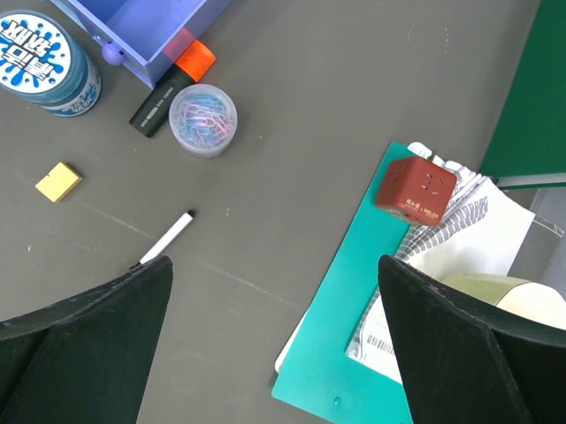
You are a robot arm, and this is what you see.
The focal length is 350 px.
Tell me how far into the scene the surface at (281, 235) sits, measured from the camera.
Approximately 37.8 centimetres
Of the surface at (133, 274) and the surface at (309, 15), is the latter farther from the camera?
Yes
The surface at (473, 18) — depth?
Approximately 41.7 centimetres
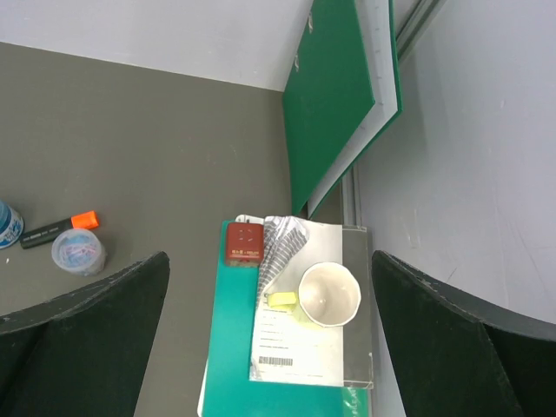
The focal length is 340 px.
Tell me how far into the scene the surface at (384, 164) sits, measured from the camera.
Approximately 60.8 centimetres
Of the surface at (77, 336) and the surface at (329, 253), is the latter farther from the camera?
Yes
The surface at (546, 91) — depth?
Approximately 32.2 centimetres
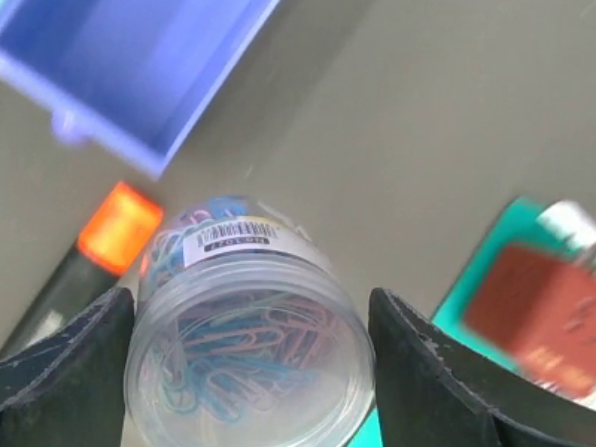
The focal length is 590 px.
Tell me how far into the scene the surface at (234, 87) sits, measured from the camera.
Approximately 28.7 centimetres
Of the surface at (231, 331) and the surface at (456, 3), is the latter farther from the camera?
Yes
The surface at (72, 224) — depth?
Approximately 27.6 centimetres
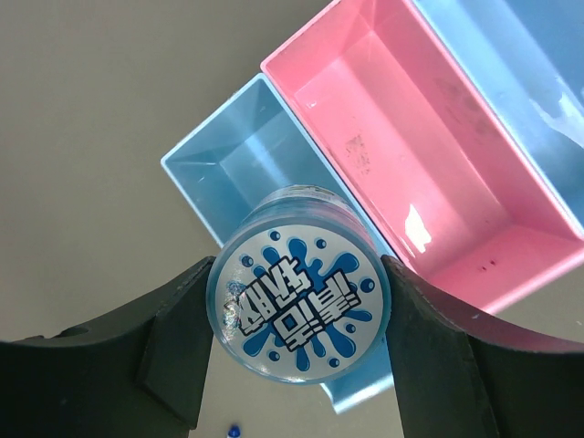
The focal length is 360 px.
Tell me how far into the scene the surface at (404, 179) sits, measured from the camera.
Approximately 24.0 centimetres
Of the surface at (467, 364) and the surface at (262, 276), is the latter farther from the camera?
Yes
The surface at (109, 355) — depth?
Approximately 6.4 centimetres
